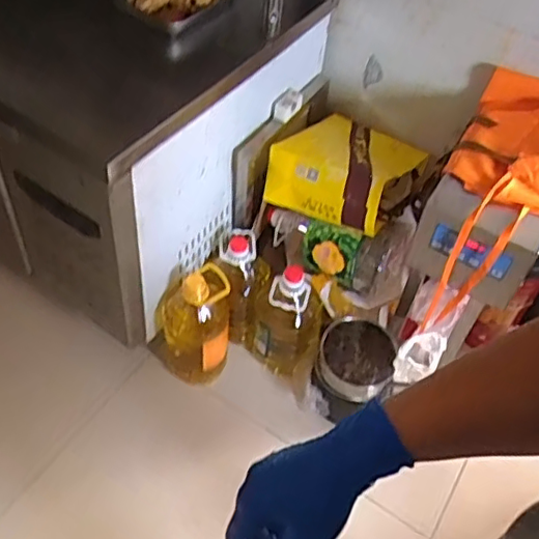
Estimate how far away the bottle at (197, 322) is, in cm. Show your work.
Edges: (206, 262), (205, 383)
Actual size ≈ 30.1 cm
Size in pixels = √((206 - 205)² + (383 - 262)²) = 121 px
Focal length ≈ 620 px
Distance from the camera = focal length · actual size / size in pixels = 620 · 30.1 / 121 = 154.2 cm
